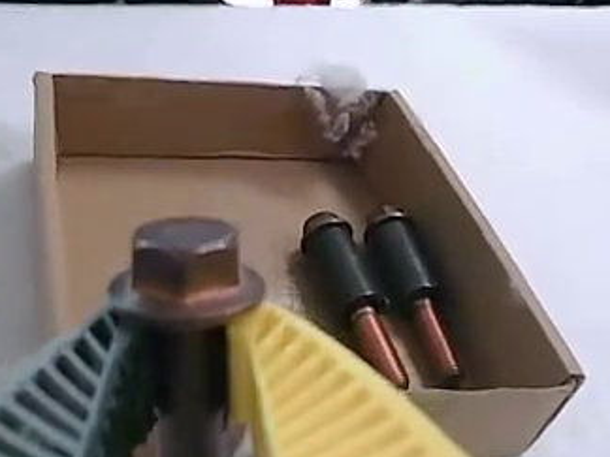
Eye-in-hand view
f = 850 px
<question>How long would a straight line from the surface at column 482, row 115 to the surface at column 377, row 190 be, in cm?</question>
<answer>16.5 cm</answer>
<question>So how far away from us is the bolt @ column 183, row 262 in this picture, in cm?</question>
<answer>11.2 cm</answer>
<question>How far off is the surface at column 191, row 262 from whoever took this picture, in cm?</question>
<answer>11.2 cm</answer>
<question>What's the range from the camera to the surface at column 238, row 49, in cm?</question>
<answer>49.2 cm</answer>
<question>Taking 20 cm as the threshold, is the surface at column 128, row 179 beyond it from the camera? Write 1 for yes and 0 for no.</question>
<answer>1</answer>
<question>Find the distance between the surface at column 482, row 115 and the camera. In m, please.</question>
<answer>0.522 m</answer>
